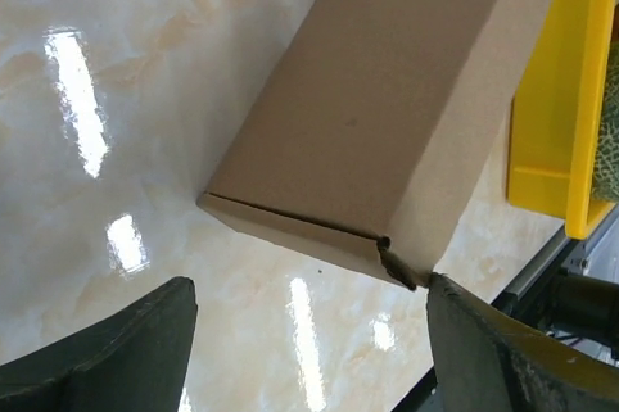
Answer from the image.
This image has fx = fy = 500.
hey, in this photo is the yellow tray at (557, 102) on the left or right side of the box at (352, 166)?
right
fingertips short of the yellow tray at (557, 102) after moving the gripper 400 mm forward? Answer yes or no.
no
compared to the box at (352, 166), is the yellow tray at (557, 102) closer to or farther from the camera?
farther
